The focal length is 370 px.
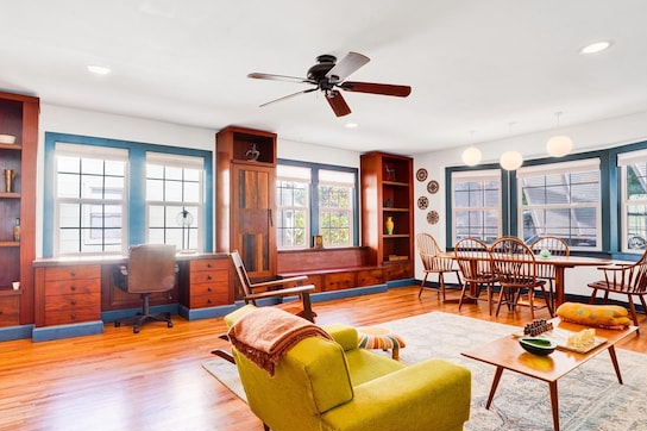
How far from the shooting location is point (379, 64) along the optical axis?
3.35 meters

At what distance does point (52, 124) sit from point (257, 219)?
277 cm

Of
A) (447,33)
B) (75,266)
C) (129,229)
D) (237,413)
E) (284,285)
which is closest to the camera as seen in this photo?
(237,413)

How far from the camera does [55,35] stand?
8.73 ft

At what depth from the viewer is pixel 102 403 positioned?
2437 mm

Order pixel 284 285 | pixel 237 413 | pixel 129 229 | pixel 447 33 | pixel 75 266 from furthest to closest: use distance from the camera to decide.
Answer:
1. pixel 284 285
2. pixel 129 229
3. pixel 75 266
4. pixel 447 33
5. pixel 237 413

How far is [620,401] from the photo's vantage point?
257 cm

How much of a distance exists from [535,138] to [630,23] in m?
3.54

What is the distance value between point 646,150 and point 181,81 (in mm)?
5834

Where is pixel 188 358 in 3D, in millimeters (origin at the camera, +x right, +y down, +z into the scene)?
(-1210, 1279, 3284)

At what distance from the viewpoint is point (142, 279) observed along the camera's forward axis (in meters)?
4.06

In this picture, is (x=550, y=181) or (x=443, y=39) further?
(x=550, y=181)

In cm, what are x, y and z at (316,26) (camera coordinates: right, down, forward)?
(-5, -134, 267)

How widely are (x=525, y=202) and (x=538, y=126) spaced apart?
4.33 feet

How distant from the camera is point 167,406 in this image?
94.9 inches

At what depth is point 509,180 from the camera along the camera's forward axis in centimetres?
656

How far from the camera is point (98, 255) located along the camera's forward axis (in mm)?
4497

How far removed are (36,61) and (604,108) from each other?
20.4ft

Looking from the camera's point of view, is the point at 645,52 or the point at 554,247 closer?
the point at 645,52

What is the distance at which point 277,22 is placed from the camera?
2.59 m

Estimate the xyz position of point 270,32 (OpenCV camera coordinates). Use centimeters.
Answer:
(-40, -135, 274)

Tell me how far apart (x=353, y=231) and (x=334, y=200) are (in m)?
0.73

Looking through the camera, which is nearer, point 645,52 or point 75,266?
point 645,52
